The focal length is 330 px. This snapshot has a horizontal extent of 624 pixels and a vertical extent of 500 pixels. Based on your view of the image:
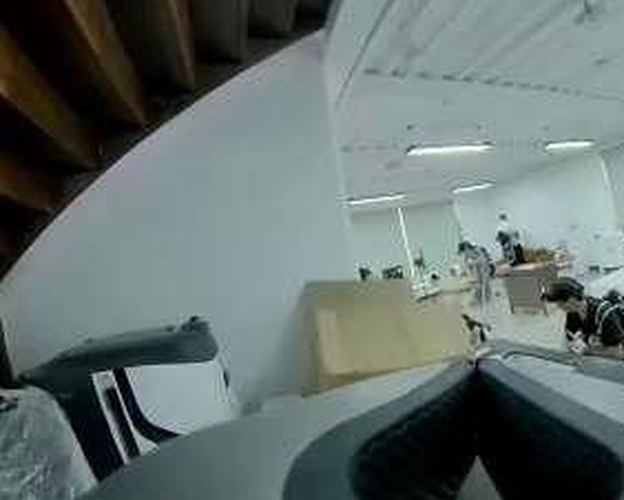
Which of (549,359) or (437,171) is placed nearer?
(549,359)

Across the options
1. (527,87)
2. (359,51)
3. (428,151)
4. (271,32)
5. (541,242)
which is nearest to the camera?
(271,32)

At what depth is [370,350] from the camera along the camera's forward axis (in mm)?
1123

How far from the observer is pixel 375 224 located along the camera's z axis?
574.3cm

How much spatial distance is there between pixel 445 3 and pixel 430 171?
365.3 cm

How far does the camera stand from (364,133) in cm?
375.1

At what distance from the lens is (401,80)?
98.61 inches

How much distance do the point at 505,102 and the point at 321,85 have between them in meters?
2.325

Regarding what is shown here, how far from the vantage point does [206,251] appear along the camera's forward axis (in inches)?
64.76

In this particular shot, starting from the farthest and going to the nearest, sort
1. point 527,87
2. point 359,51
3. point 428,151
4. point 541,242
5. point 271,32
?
point 541,242 > point 428,151 > point 527,87 > point 359,51 > point 271,32

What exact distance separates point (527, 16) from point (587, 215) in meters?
4.144

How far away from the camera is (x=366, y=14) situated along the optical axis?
1423 millimetres

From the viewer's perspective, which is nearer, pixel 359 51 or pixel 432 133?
pixel 359 51

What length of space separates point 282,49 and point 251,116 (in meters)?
0.385

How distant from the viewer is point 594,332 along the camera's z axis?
1726mm

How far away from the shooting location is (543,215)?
15.400 ft

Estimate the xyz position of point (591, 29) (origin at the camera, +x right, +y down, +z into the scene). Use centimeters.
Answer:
(195.0, -169.8, 154.6)

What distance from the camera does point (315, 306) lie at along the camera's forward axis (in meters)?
1.651

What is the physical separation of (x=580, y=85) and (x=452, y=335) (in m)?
3.275

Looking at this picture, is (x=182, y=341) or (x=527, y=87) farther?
(x=527, y=87)

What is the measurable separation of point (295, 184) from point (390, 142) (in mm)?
2786

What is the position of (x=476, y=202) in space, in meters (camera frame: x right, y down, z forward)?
(2.939, -0.847, 5.534)

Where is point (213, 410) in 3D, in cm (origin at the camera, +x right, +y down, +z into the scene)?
(-35.3, 52.8, 116.8)
